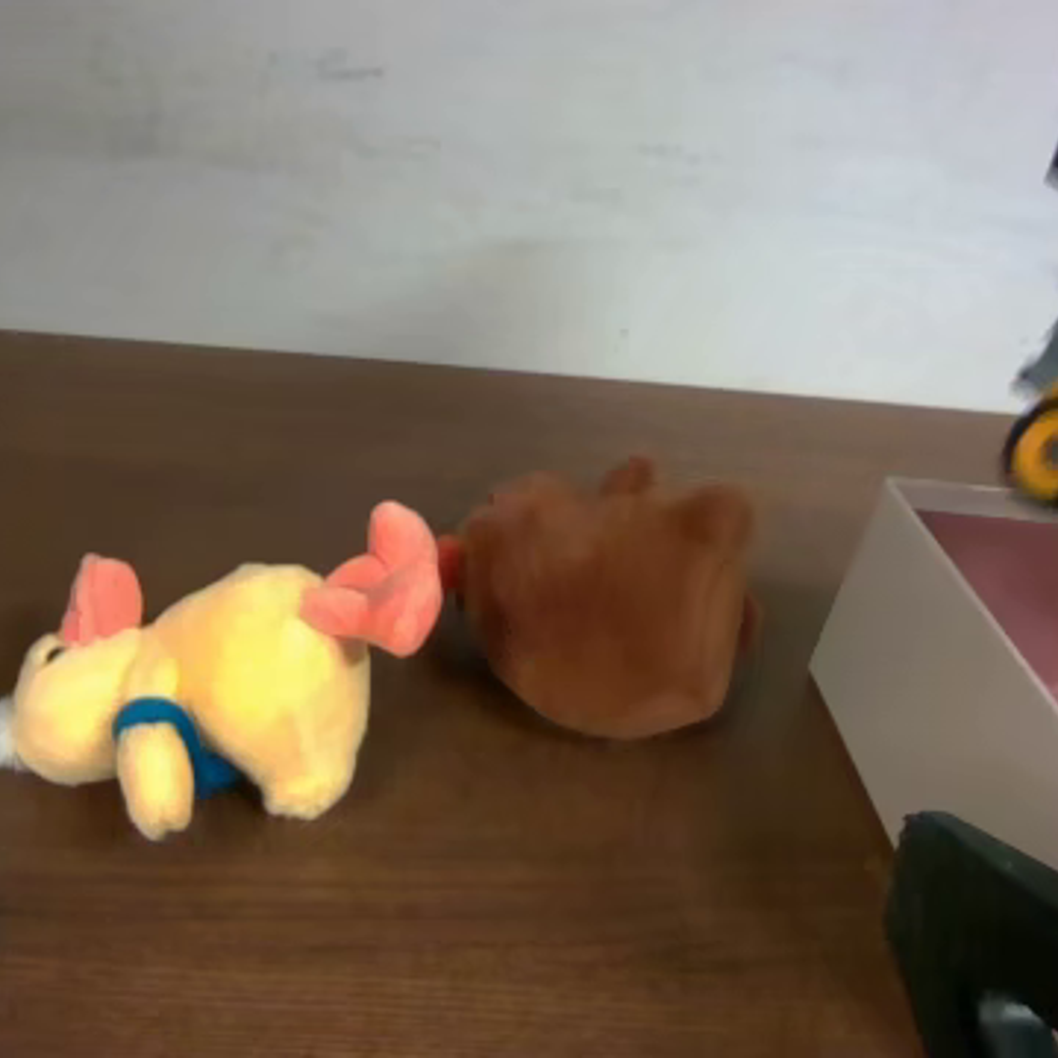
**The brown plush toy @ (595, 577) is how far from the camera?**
I'd say 328mm.

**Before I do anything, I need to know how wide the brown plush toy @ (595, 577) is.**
Something like 103mm.

